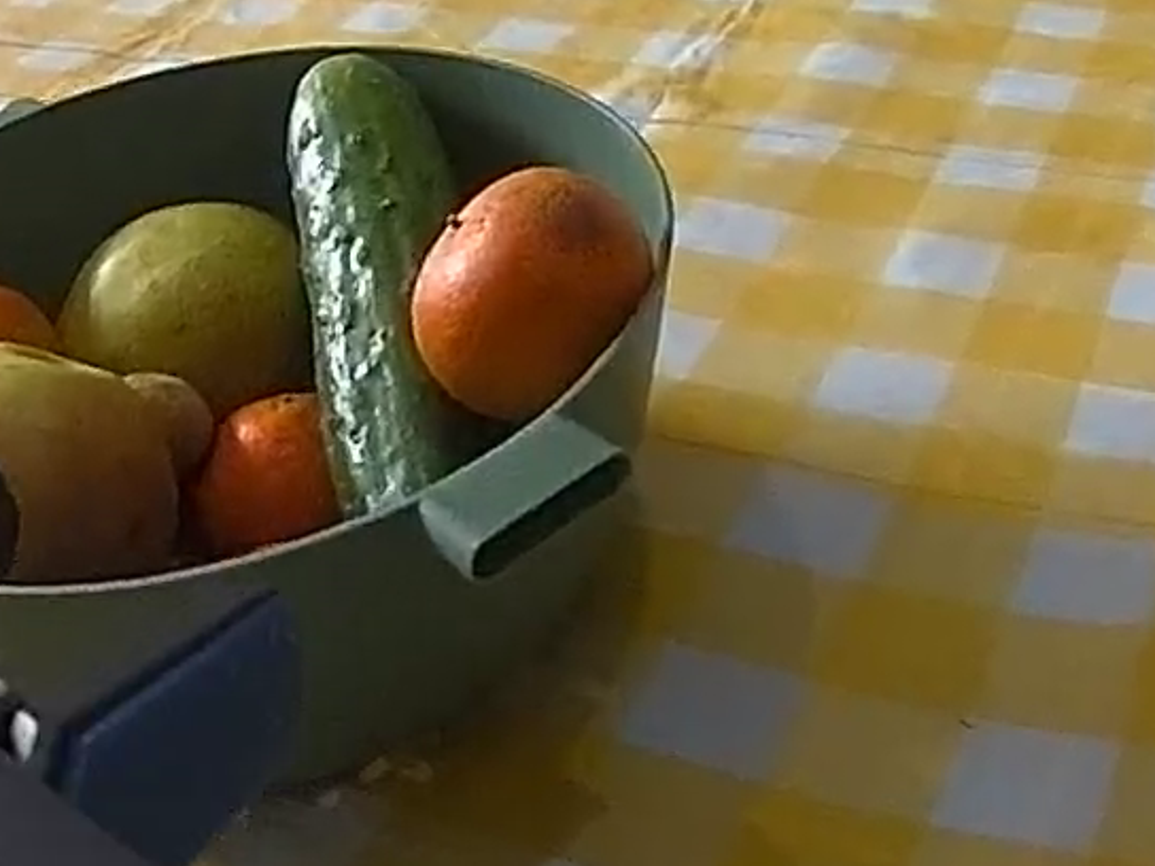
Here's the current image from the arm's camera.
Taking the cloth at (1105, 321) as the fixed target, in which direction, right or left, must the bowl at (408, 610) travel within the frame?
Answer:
right
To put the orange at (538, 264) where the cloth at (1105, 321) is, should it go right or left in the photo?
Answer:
right
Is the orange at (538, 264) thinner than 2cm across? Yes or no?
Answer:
no
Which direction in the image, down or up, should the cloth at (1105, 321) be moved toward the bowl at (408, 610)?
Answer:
down
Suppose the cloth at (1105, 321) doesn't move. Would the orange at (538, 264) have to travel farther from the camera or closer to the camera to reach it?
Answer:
farther
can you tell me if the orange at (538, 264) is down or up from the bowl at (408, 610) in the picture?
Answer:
up
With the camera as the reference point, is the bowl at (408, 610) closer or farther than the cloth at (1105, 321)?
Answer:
closer
